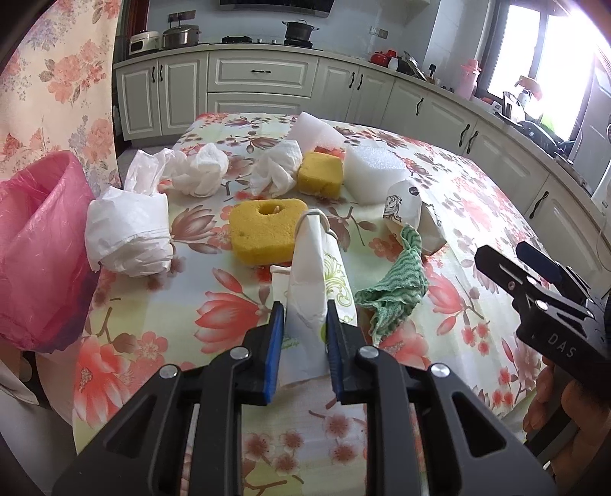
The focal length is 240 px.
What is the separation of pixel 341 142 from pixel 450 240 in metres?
0.23

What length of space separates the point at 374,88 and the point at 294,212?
1.73m

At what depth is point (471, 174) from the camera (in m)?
0.49

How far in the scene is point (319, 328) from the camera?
10.9 centimetres

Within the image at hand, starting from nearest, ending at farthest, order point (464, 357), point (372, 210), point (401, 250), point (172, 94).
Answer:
1. point (464, 357)
2. point (401, 250)
3. point (372, 210)
4. point (172, 94)

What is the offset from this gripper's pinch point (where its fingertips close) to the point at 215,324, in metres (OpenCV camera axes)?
(-0.064, 0.019, 0.027)

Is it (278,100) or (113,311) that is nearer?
(113,311)

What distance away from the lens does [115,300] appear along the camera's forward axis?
147mm

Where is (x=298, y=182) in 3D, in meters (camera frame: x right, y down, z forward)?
(-0.007, -0.076, 0.256)

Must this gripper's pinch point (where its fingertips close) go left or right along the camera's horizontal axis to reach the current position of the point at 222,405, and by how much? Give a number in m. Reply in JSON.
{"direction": "left", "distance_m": 0.022}

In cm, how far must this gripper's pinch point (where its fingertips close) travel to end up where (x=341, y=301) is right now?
2.3

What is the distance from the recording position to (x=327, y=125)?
310 mm

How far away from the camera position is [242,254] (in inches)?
6.90

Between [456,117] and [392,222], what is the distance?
44.09 inches

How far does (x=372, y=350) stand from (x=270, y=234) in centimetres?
12.4

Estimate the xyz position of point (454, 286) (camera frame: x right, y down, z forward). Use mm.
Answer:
(163, 38, 216)

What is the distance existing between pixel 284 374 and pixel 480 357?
195 millimetres

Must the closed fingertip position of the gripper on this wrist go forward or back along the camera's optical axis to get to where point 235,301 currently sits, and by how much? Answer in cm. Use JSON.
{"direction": "forward", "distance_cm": 4.1}

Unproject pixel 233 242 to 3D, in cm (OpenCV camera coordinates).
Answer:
(-5.3, -0.7, 17.2)

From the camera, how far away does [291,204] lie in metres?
0.20

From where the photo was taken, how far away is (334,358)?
0.08 meters

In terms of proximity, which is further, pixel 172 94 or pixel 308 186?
pixel 172 94

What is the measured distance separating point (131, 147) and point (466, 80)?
8.880 ft

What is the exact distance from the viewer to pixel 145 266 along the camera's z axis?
0.497 feet

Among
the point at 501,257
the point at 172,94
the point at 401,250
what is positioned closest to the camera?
the point at 501,257

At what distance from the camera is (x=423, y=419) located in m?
0.06

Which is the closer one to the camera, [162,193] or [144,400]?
[144,400]
